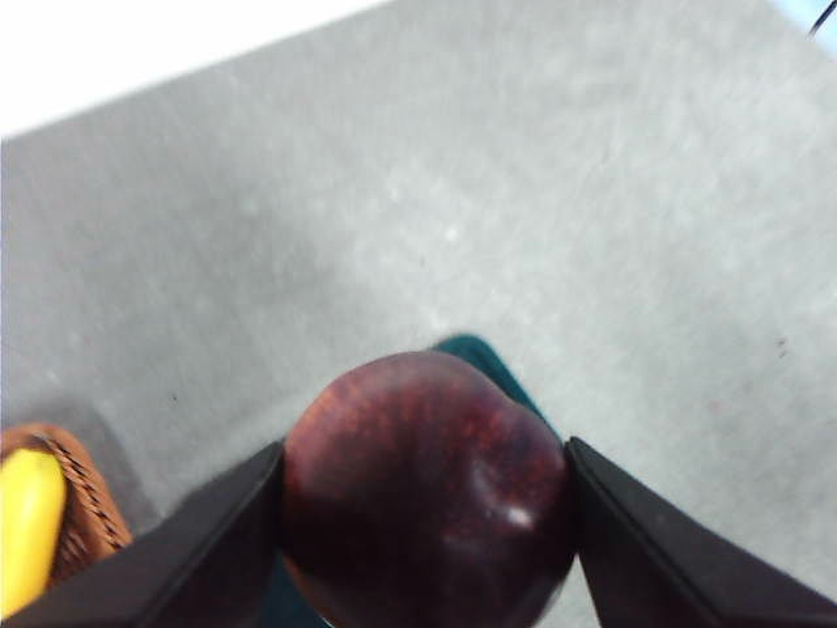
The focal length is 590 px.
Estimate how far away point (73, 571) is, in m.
0.349
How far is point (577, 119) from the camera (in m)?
0.613
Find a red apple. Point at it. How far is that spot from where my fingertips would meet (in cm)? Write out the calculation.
Where the fingertips would meet: pixel (432, 457), depth ≈ 12.3 cm
Red apple: pixel (428, 509), depth ≈ 9.0 cm
Ahead = object depth − fingertip depth = 9.0 − 12.3 = -3.3 cm
Right of the fingertips ≈ -0.1 cm
Down from the fingertips ≈ 0.0 cm
Distance = √(ahead² + right² + down²) = √((-3.3)² + (-0.1)² + 0.0²) = 3.3 cm
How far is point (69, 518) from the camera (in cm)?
35.4
